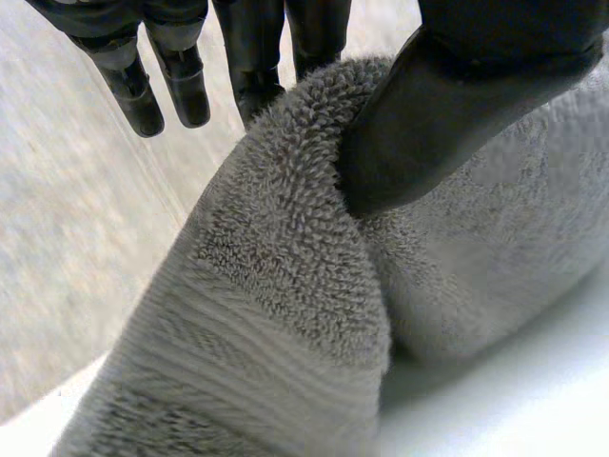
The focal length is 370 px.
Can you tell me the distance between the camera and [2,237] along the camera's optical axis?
50.8 centimetres

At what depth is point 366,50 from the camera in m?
0.922

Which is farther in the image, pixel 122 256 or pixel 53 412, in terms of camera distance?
pixel 122 256

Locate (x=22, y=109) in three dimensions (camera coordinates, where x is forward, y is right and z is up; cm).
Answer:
(52.9, -40.5, 17.6)

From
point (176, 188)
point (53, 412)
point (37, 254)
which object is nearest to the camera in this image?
point (53, 412)

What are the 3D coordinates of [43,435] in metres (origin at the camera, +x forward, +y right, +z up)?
(0.407, -0.288, -0.224)

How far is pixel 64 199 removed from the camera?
551 millimetres

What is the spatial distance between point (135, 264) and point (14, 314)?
0.168 m

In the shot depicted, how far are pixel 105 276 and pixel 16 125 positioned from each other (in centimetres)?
24.7

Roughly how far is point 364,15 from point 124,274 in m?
0.812

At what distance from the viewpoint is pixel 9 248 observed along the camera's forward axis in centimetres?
51.2

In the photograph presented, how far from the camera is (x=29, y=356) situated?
1.697ft

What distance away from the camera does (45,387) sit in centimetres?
52.5

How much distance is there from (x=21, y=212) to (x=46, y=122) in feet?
0.450

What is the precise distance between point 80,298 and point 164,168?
24.3 centimetres

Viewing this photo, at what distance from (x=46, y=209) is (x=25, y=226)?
0.034m

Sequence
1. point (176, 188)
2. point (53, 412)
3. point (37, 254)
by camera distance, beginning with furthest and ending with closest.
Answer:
point (176, 188), point (37, 254), point (53, 412)

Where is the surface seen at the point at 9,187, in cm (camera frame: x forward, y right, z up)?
(51.5, -41.3, 6.2)

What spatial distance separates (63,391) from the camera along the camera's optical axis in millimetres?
504

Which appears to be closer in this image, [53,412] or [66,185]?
[53,412]

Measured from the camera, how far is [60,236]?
54.6cm

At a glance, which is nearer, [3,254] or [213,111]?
[3,254]

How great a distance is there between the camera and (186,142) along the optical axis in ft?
2.166
